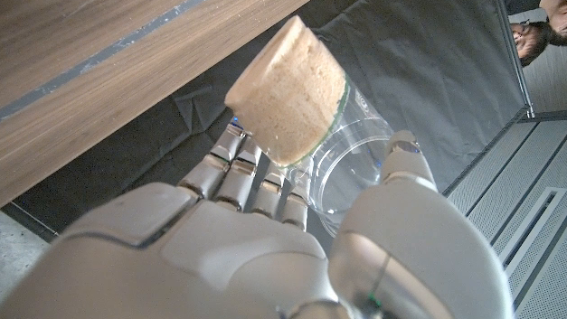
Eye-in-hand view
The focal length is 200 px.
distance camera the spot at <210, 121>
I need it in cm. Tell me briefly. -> The range from the camera to the spot at <210, 121> is 52.5 centimetres.
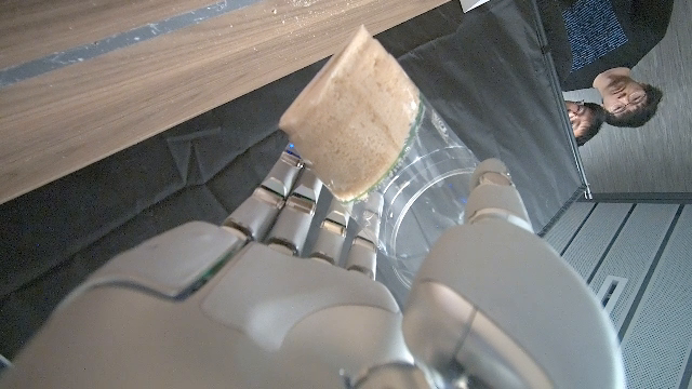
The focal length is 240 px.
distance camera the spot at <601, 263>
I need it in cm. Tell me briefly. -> The range from the camera to the spot at <601, 263> is 150.1 centimetres.
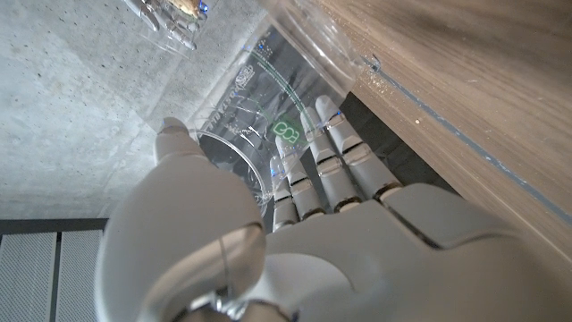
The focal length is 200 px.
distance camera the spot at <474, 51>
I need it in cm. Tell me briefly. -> The range from the camera to the spot at <474, 51> is 13.2 centimetres.
